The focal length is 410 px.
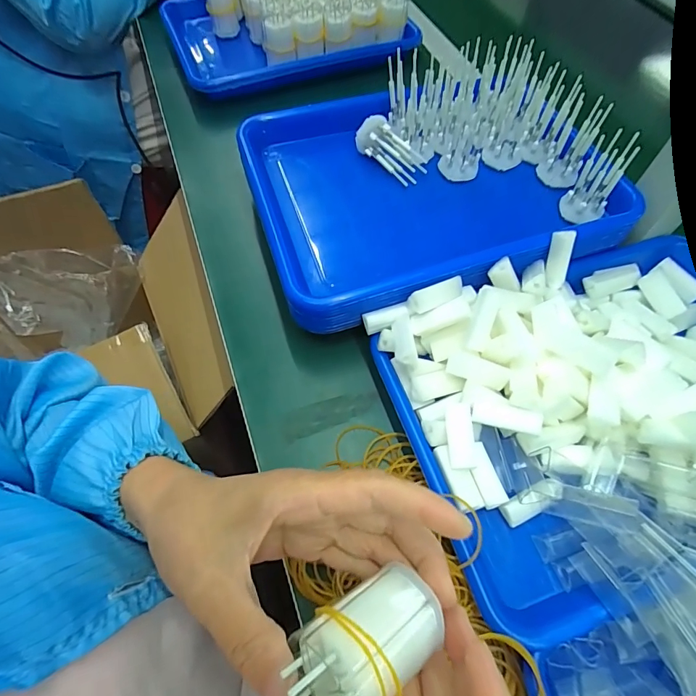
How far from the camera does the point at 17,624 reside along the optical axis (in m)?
0.16

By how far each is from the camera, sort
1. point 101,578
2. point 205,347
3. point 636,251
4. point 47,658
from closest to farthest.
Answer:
point 47,658
point 101,578
point 636,251
point 205,347

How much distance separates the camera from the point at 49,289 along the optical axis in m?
0.62

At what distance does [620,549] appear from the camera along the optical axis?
27.4 cm

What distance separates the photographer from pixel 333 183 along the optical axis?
16.77 inches

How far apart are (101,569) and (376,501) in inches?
5.47

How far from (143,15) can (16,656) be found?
0.87 meters

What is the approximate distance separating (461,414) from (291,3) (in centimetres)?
57.3

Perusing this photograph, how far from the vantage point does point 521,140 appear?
1.395 ft

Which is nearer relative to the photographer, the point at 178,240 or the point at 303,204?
the point at 303,204

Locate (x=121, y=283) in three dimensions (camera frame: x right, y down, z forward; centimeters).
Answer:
(-36.8, -10.6, 67.4)

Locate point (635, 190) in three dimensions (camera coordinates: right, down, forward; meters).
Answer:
(0.252, -0.138, 0.364)

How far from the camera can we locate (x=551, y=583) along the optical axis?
0.28m

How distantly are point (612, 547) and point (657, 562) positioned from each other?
24 mm

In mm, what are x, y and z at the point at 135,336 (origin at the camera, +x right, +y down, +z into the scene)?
(-288, -15, 561)

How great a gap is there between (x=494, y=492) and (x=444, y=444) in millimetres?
46

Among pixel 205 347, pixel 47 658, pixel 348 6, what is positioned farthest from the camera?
pixel 205 347

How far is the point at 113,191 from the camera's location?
3.087ft

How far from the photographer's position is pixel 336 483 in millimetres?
182

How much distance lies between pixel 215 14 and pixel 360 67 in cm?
23.3

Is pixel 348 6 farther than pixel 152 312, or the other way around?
pixel 152 312

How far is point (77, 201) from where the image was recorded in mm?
560
